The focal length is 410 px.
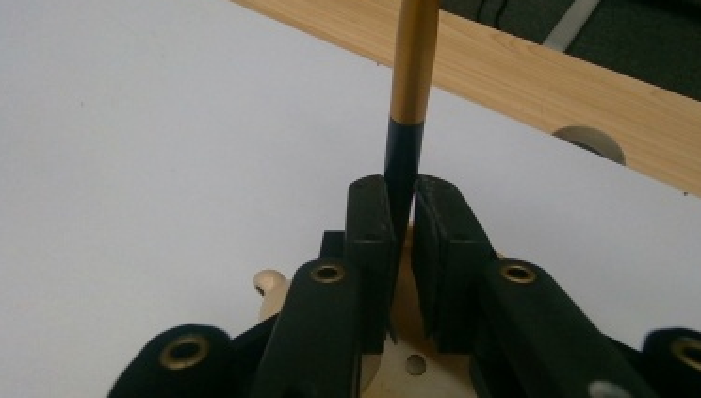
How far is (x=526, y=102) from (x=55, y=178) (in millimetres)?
317

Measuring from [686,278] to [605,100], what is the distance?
0.141 metres

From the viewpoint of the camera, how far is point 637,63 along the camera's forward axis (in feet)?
4.000

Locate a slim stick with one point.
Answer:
(402,153)

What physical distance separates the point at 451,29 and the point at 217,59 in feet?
0.609

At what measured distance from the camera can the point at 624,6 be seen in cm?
135.0

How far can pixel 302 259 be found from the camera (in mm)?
219

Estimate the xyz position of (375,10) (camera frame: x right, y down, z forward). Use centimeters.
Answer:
(2.2, -16.2, 35.1)

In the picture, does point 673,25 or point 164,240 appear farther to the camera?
point 673,25

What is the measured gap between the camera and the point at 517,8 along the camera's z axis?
4.538 ft

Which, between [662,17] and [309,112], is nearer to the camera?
[309,112]

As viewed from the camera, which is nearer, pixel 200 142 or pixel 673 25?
pixel 200 142

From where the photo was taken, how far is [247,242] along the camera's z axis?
0.228 meters

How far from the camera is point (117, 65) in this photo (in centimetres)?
31.2

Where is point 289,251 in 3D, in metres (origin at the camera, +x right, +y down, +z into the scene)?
(-0.033, 0.028, 0.222)

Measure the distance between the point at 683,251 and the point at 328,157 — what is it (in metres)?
0.197

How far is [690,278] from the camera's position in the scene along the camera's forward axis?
195 mm

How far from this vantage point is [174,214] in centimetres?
24.2
